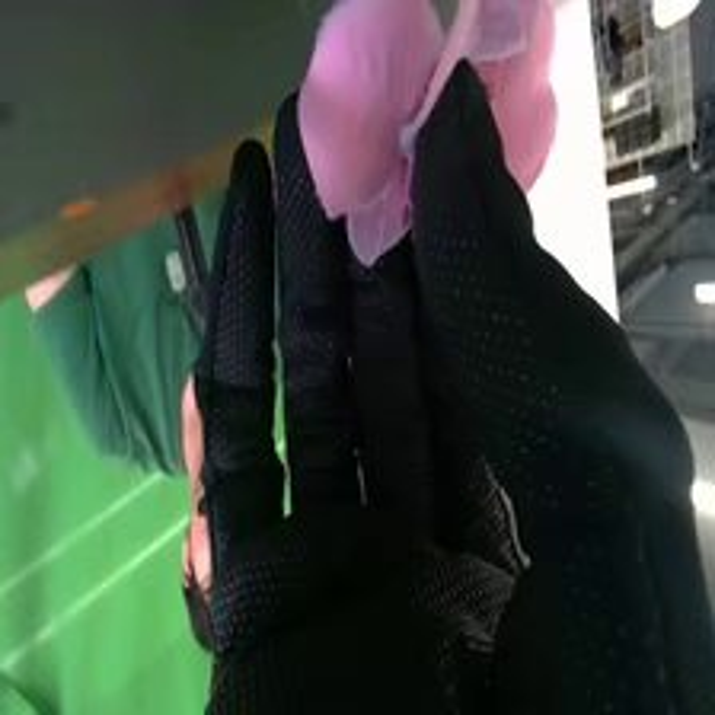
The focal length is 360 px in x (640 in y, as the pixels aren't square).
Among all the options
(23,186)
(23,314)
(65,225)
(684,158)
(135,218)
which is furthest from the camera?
(684,158)

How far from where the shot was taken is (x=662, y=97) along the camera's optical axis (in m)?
3.393

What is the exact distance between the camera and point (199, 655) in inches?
48.90

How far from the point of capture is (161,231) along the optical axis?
2.349 feet

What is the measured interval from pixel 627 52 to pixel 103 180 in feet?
14.941

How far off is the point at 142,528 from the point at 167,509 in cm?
7.9

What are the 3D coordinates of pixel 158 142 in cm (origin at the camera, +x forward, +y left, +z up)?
(22.1, 12.5, 7.4)

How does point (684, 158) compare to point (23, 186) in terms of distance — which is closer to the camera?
point (23, 186)

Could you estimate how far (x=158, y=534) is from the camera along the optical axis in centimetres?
117.0

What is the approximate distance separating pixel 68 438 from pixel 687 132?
472.6cm

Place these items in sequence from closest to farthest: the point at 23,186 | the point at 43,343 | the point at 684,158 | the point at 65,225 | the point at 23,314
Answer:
the point at 23,186, the point at 65,225, the point at 43,343, the point at 23,314, the point at 684,158

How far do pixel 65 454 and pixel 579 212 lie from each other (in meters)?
2.704

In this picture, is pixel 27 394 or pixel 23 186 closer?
pixel 23 186

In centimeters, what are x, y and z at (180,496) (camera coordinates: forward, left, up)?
(119.2, 60.0, -26.4)

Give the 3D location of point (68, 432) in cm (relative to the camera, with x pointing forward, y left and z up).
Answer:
(106.0, 86.7, -12.9)

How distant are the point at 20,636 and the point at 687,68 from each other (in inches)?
193.03

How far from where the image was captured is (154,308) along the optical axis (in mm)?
711

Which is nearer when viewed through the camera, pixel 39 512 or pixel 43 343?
pixel 43 343

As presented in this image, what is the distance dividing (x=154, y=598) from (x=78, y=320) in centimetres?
73.9

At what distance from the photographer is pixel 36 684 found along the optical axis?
1.060 meters

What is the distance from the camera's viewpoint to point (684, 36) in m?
3.206

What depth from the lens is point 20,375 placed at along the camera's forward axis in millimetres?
1011

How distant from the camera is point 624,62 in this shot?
3.515 meters
